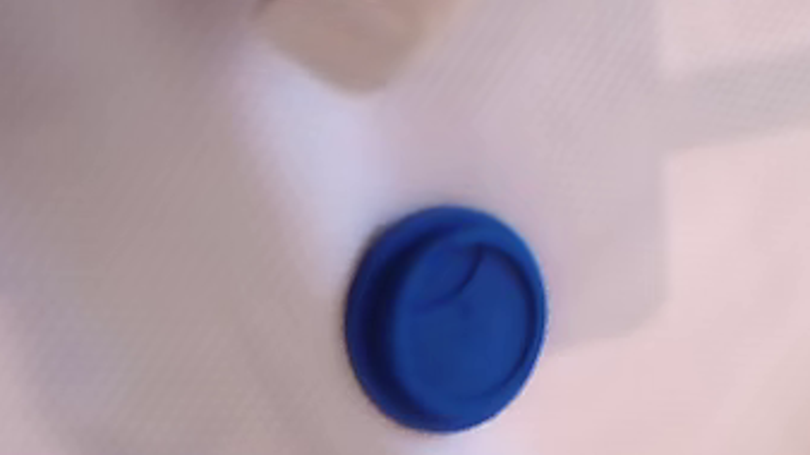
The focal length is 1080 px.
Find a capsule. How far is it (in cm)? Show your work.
Location: (446, 317)
Edge pixels: (445, 207), (445, 432)
Apparent span = 432 - 207 = 225 px
Actual span ≈ 4.4 cm
Distance from the camera = focal length * actual span / apparent span = 1080 * 4.4 / 225 = 21.1 cm
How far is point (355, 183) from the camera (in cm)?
20.5
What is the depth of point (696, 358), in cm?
23.5
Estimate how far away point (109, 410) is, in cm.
19.6
